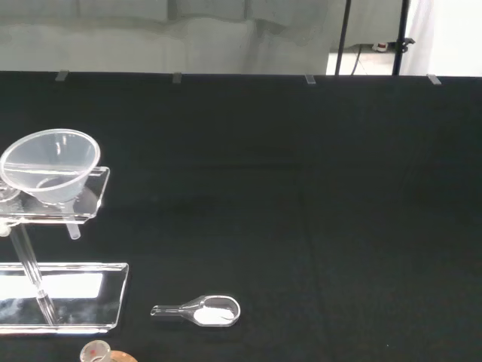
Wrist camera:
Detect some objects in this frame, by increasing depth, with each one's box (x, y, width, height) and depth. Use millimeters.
clear plastic funnel: [0, 129, 100, 75], 472 mm
clear plastic spoon: [151, 296, 89, 31], 558 mm
clear acrylic funnel stand: [0, 167, 129, 167], 566 mm

